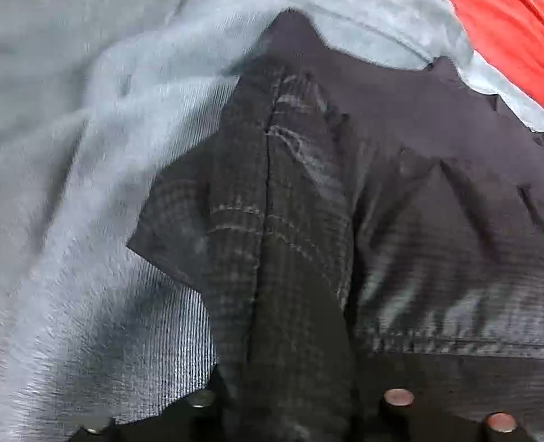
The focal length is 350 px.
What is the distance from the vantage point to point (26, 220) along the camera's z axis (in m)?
0.130

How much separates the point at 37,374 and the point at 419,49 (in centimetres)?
33.6

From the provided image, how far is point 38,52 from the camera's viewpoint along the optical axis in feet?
0.585

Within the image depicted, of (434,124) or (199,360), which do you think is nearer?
(199,360)

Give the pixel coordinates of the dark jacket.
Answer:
[465,251]

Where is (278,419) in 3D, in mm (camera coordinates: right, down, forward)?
(1, 48, 73)

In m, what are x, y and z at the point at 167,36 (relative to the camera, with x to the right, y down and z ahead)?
(-0.070, -0.122, 0.195)

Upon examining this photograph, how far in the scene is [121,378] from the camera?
10.4cm

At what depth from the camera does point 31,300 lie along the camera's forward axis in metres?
0.111

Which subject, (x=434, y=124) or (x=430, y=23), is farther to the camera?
(x=430, y=23)

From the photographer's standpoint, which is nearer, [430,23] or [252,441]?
[252,441]

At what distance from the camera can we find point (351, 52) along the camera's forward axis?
228 mm

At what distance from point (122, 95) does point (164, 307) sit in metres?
0.135

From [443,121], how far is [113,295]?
0.747 feet

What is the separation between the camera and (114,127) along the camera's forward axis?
6.45 inches

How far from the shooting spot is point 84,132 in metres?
0.161

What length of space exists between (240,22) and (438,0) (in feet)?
0.792

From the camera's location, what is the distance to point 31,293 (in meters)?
0.113
